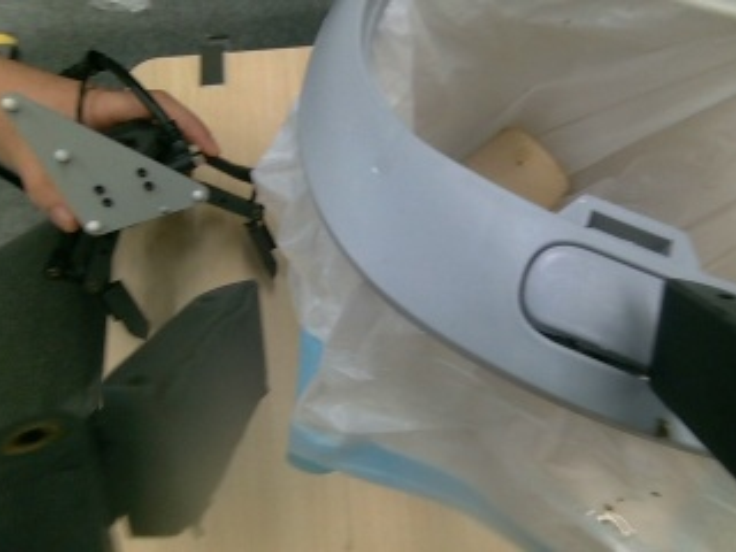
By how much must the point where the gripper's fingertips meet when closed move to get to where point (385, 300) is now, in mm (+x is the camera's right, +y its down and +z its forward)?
(-15, -1, 0)

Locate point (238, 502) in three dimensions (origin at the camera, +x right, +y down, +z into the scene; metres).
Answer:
(-0.080, 0.141, 0.319)

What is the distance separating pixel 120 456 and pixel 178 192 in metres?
0.226

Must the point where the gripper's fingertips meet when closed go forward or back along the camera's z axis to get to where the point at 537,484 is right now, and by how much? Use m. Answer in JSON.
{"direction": "forward", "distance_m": 0.021}

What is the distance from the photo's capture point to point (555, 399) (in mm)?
100

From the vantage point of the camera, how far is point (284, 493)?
12.59 inches

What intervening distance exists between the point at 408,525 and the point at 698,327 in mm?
281

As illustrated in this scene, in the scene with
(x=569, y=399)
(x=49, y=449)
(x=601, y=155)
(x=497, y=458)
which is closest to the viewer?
(x=49, y=449)

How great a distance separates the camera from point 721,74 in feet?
0.653

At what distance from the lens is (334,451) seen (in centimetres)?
17.7

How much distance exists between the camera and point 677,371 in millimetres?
77

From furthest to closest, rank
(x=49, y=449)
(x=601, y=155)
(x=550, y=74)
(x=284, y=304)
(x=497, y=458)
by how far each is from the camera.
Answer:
(x=284, y=304) > (x=601, y=155) > (x=550, y=74) > (x=497, y=458) > (x=49, y=449)

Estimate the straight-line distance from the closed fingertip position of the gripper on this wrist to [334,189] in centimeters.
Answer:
3.9

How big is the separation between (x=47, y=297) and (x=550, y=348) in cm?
42.9

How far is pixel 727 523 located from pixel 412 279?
0.095 m

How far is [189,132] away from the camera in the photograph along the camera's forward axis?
0.301 m

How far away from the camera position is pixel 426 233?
110 mm

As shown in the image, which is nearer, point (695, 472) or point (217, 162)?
point (695, 472)

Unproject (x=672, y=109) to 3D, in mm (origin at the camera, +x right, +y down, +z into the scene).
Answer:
(150, -82, 232)

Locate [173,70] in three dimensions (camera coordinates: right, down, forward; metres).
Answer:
(-0.169, -0.181, 0.453)

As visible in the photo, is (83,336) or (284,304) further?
(83,336)

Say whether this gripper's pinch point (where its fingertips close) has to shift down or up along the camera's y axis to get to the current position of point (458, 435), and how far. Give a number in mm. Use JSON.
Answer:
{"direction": "down", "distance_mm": 40}

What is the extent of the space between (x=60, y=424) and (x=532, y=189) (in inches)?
10.37

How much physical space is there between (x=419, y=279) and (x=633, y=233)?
5.4cm

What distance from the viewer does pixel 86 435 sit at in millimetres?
64

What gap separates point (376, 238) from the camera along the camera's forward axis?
0.369ft
